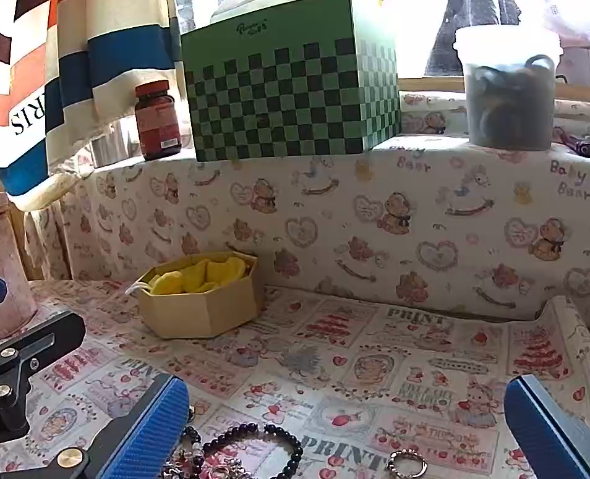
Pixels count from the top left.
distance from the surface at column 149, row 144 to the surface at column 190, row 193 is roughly 10.8 cm
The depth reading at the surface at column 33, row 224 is 62.7 cm.
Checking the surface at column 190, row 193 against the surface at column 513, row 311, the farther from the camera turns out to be the surface at column 190, row 193.
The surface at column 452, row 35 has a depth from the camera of 69.1 cm.
